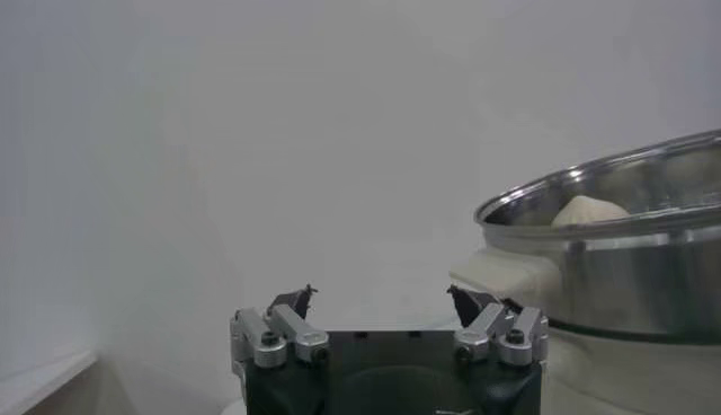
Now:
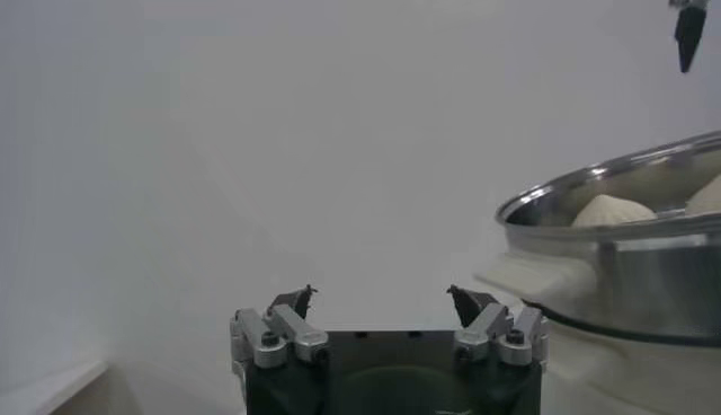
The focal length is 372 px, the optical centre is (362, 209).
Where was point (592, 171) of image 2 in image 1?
[570, 173]
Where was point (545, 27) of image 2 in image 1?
[534, 28]
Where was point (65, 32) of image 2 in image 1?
[56, 25]
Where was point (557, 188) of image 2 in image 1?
[536, 189]
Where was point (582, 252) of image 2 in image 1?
[554, 250]
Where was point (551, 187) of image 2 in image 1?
[530, 188]
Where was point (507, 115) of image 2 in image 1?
[495, 115]
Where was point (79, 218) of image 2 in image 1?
[69, 211]
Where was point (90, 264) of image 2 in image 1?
[81, 257]
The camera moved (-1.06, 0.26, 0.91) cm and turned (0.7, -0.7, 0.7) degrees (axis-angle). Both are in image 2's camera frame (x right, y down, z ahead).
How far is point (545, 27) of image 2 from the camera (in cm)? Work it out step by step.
Same point in image 1: (534, 28)
Lens distortion: small
With the camera's turn undone = (534, 28) rotated by (-0.7, 0.7, -0.7) degrees = (536, 30)
Parallax in x = 536 - 545 = -9 px, too small to triangulate
Estimated depth ≈ 60.9 cm
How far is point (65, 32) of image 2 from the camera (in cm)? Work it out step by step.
Same point in image 1: (56, 25)
Lens distortion: small
With the camera's turn undone = (56, 25) rotated by (-0.7, 0.7, -0.7) degrees = (63, 36)
Parallax in y = 36 - 32 = 4 px, too small to triangulate
Estimated depth ≈ 55.3 cm
